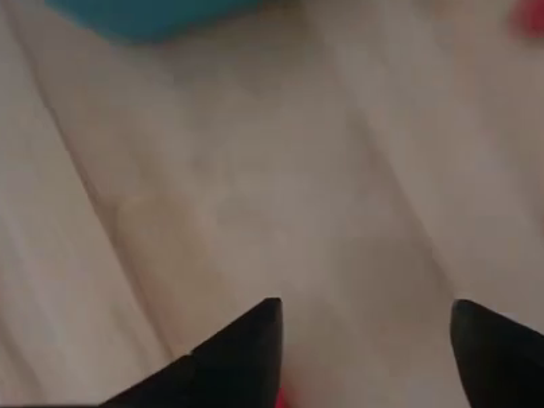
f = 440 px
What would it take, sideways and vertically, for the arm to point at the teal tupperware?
Left 96 millimeters and up 84 millimeters
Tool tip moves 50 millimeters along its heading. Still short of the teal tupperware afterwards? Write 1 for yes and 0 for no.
1
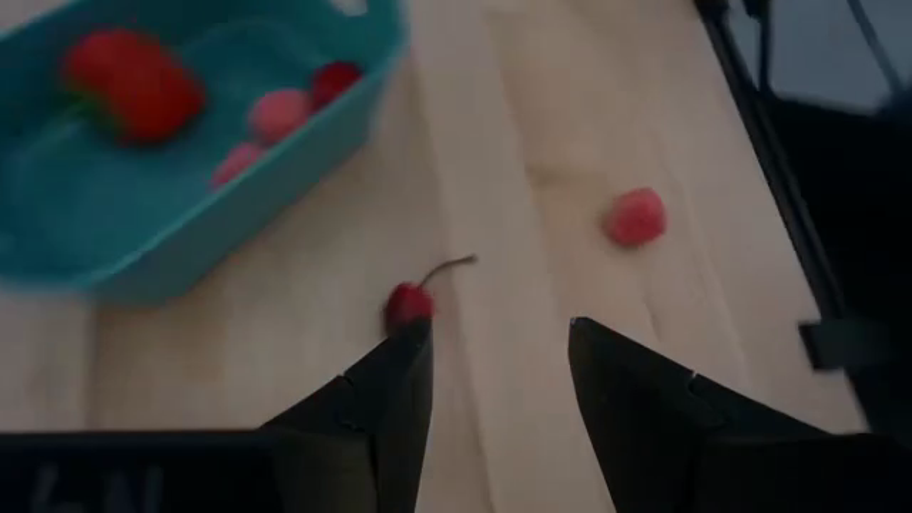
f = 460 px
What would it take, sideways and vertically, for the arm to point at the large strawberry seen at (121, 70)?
Left 131 millimeters and up 64 millimeters
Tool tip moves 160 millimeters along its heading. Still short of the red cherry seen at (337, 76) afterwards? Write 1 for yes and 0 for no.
0
